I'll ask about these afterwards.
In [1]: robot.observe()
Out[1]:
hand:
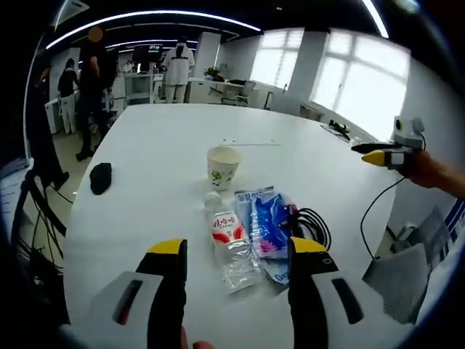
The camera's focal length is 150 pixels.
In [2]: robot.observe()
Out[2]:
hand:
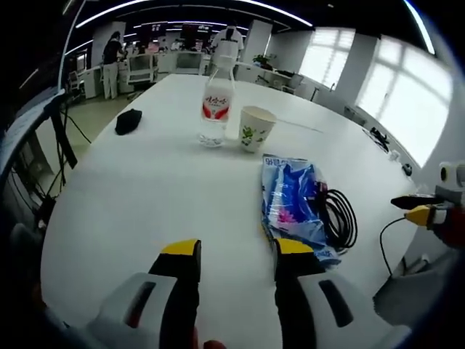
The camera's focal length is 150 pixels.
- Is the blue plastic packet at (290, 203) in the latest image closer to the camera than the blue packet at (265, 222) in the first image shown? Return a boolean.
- True
